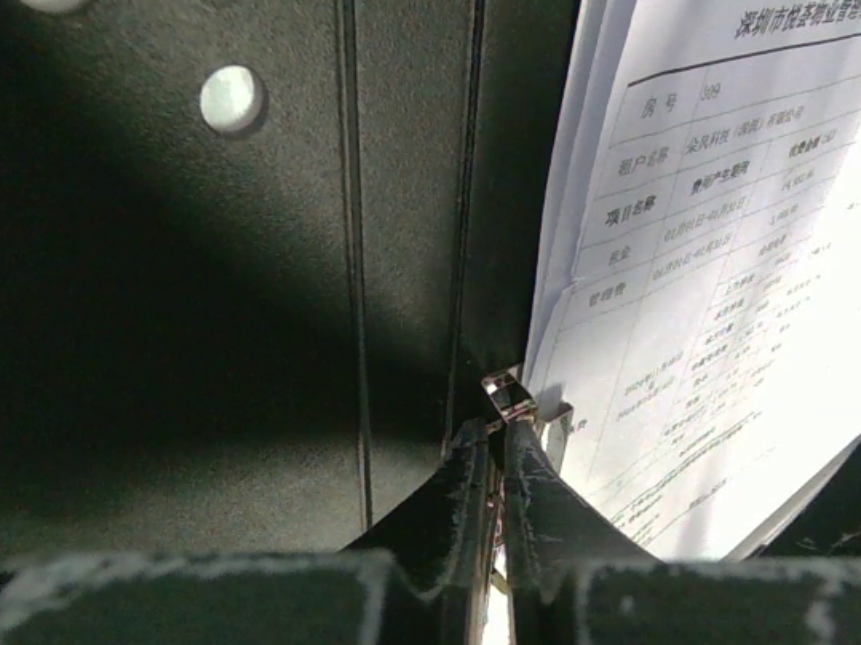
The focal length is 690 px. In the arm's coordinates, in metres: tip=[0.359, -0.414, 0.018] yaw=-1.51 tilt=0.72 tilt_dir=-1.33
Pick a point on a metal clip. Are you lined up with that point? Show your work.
Metal clip: at (511, 393)
Spot straight below the gripper: (486, 427)
Error right in the picture ≈ 0.006 m
Error up in the picture ≈ 0.010 m
Picture right, in the arm's axes = (cos(yaw), sin(yaw)) = (cos(-1.51), sin(-1.51)) = (0.061, -0.998)
Picture up, in the arm's axes = (-sin(yaw), cos(yaw)) = (0.998, 0.061)
Move = error right × picture right + error up × picture up = 0.006 × (0.061, -0.998) + 0.010 × (0.998, 0.061) = (0.010, -0.005) m
Target = tip + move = (0.359, -0.414) + (0.010, -0.005) = (0.369, -0.419) m
Length of the move = √(0.010² + (-0.005)²) = 0.011 m
Lined up (within 0.02 m)? 0.011 < 0.02, so yes
